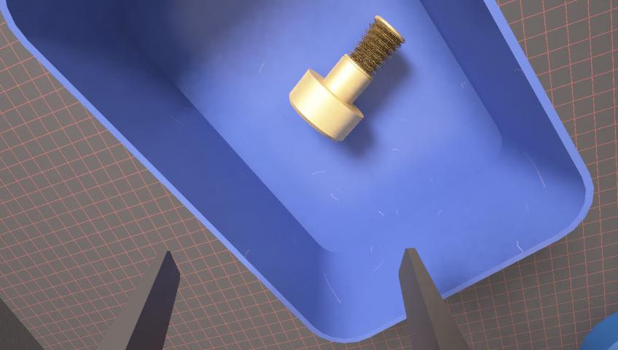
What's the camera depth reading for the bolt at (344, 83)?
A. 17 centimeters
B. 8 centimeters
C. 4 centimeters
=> A
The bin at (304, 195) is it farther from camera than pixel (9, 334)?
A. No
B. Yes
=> A
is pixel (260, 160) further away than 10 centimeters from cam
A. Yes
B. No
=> A
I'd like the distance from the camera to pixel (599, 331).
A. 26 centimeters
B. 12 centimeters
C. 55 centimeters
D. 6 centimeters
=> A
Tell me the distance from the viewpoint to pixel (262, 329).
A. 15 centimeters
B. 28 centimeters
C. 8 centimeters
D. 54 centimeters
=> B
